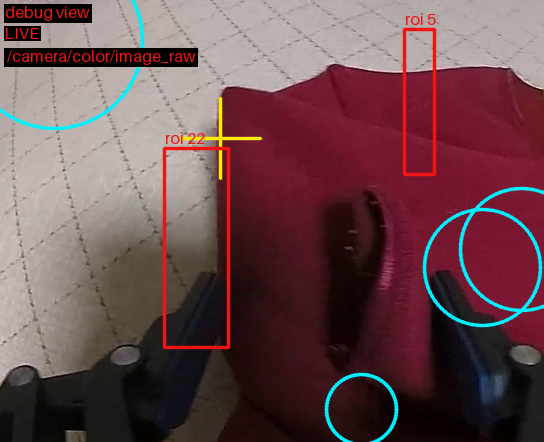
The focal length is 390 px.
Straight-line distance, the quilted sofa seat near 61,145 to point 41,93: 3 inches.
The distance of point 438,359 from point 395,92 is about 5 inches.
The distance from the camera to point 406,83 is 7 inches.
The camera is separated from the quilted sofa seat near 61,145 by 8 inches.
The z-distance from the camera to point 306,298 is 4 inches.
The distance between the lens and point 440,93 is 7 inches.
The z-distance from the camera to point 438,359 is 3 inches.
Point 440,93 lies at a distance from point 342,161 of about 4 inches.
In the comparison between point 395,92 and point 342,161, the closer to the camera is point 342,161.
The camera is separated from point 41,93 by 9 inches.
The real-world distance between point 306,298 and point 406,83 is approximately 5 inches.
